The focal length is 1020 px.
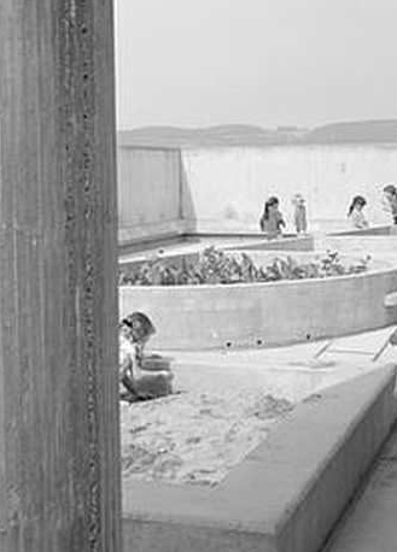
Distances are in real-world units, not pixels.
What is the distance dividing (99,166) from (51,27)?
47 cm

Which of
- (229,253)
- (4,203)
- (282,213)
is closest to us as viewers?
(4,203)

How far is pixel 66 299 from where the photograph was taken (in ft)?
9.65

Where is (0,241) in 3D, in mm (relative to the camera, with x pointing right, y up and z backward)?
(-526, 93, -2716)

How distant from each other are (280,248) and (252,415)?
904cm

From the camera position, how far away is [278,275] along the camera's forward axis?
13.1 meters

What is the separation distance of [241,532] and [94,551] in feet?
5.84

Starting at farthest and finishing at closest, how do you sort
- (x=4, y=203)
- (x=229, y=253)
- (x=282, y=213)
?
(x=282, y=213), (x=229, y=253), (x=4, y=203)

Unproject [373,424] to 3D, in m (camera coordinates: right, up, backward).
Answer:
(1.19, -1.01, -6.97)

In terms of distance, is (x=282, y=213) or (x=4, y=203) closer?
(x=4, y=203)

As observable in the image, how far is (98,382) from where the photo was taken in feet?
10.2

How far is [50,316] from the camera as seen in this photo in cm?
287

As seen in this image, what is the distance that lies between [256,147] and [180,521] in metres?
27.9

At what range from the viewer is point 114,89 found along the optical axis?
326cm

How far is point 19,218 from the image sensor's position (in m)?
2.76

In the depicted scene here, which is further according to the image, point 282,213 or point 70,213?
point 282,213

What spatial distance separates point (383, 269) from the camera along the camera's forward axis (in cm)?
1312

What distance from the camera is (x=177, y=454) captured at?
7.08m

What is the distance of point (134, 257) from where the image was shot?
21415 millimetres

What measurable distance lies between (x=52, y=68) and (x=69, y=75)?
3.2 inches

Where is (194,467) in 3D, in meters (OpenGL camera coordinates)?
(-0.02, -1.27, -6.85)

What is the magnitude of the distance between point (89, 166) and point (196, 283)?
31.0 ft
